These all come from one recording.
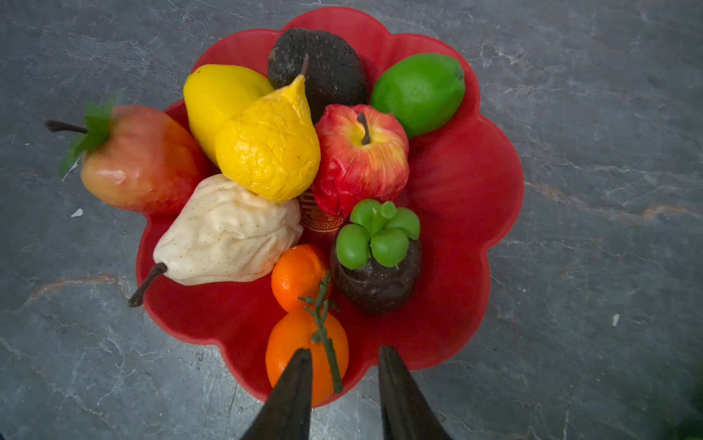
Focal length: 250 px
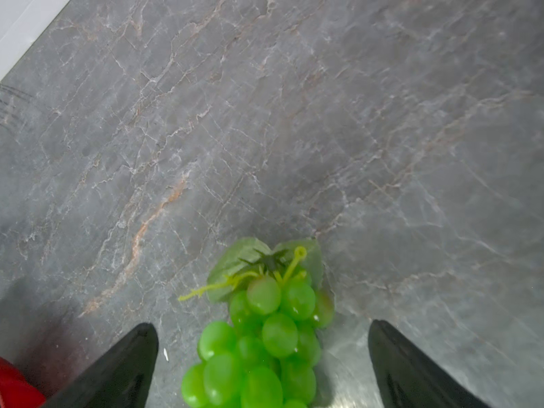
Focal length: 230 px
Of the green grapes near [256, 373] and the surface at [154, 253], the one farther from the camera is the surface at [154, 253].
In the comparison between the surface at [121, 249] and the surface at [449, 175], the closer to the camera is the surface at [449, 175].
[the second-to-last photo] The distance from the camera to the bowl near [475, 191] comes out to 6.6 inches.
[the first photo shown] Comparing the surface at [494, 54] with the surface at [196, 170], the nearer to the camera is the surface at [196, 170].
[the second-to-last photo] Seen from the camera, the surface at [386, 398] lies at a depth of 3.1 inches.
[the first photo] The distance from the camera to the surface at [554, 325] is 7.0 inches.
